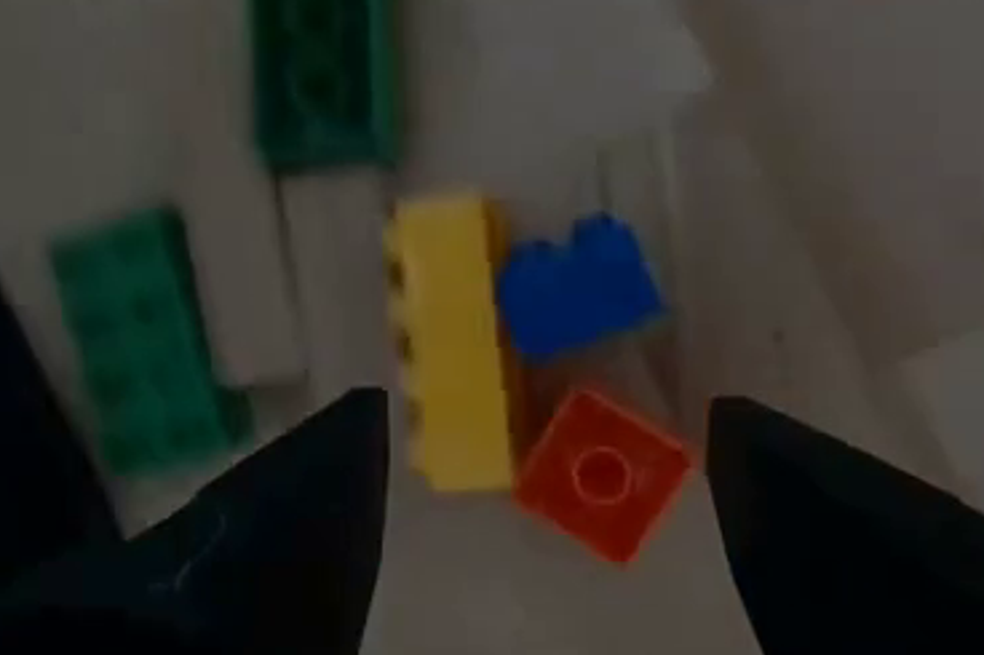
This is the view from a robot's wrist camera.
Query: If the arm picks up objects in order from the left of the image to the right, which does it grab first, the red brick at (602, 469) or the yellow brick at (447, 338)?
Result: the yellow brick
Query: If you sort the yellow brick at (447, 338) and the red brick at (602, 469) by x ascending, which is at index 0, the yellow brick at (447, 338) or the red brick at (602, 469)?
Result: the yellow brick
